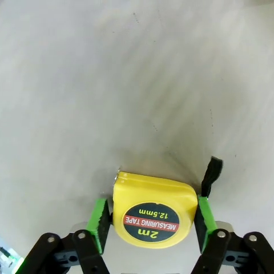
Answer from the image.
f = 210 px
- How distant is the tabletop at pixel x=136, y=85 from the point at x=167, y=64? Reply in plain English.
- Straight-line distance, the point at x=167, y=64 to the tabletop at pixel x=136, y=85: 23 millimetres.
- I want to know how far the point at x=45, y=212 is from the point at x=163, y=182. Answer in a sentence.
- The direct distance between the point at x=45, y=212 and the point at x=163, y=182 works out to 115 millimetres.
- Checking: how far is the tabletop at pixel x=136, y=85 from my camera right now? Answer in a sentence.
- The depth of the tabletop at pixel x=136, y=85 is 124 millimetres.
- depth from camera for the yellow-and-black tape measure at pixel x=154, y=199
Answer in a sentence.
- Looking through the camera, the yellow-and-black tape measure at pixel x=154, y=199 is about 128 millimetres away.
